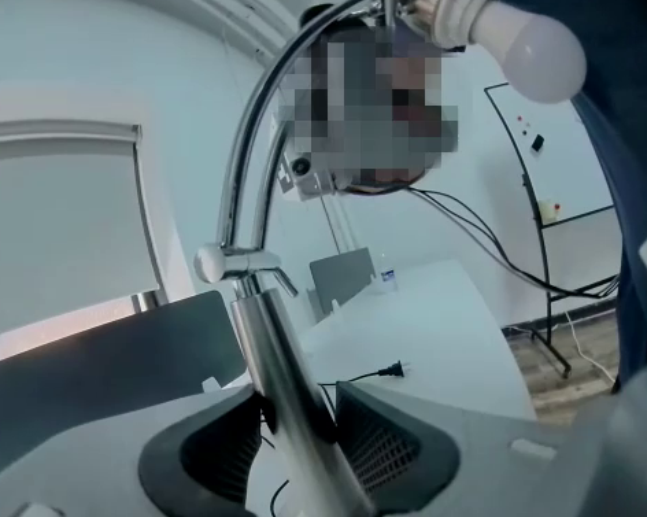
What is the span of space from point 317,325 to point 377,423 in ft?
2.51

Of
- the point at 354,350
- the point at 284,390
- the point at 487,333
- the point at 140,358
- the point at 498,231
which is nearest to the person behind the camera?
the point at 284,390

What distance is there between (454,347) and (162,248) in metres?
0.87

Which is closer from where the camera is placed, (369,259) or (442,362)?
(442,362)

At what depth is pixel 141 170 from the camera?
620 mm

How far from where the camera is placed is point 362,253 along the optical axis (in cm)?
139.6

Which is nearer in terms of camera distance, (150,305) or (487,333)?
(487,333)

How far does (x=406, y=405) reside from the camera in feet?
0.23

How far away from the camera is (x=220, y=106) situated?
86.0 cm

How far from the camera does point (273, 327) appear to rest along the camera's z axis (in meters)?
0.09

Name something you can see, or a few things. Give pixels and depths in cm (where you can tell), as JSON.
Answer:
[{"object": "white bulb", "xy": [531, 51]}, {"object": "lamp pole", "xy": [269, 349], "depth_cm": 9.1}]

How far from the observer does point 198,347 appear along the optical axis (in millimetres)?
399

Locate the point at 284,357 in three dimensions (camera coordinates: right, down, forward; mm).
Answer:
(-19, 47, 91)

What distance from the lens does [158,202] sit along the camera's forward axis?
57.2cm

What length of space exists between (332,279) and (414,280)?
44.6 centimetres

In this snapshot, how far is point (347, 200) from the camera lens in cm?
159.0

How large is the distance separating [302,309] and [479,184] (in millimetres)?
1448

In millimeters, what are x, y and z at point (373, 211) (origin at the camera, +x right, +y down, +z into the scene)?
(377, -355, 1553)
